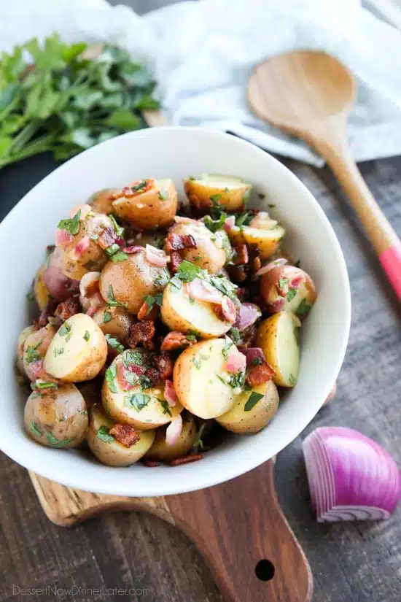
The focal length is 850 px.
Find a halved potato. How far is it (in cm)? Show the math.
Position in the image: (135, 400)
Endpoints: (106, 376), (166, 423)
Apparent size = sqrt((166 - 106)^2 + (423 - 376)^2) = 76 px
Physical size ≈ 4.5 cm
Distance = focal length * physical size / apparent size = 850 * 4.5 / 76 = 50.3 cm
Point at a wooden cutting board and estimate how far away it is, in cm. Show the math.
Position in the image: (215, 532)
Endpoints: (31, 477), (307, 560)
Apparent size = sqrt((307 - 31)^2 + (560 - 477)^2) = 288 px
Physical size ≈ 19.4 cm
Distance = focal length * physical size / apparent size = 850 * 19.4 / 288 = 57.3 cm
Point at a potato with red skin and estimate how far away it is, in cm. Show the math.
Position in the image: (132, 281)
Endpoints: (100, 289), (168, 272)
Apparent size = sqrt((168 - 100)^2 + (289 - 272)^2) = 70 px
Physical size ≈ 4.3 cm
Distance = focal length * physical size / apparent size = 850 * 4.3 / 70 = 52.2 cm
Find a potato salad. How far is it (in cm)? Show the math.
Position in the image: (162, 322)
Endpoints: (49, 445), (265, 211)
Apparent size = sqrt((265 - 49)^2 + (445 - 211)^2) = 318 px
Physical size ≈ 19.6 cm
Distance = focal length * physical size / apparent size = 850 * 19.6 / 318 = 52.4 cm
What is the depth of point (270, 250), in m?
0.571
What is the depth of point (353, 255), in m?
0.712
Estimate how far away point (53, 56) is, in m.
0.743
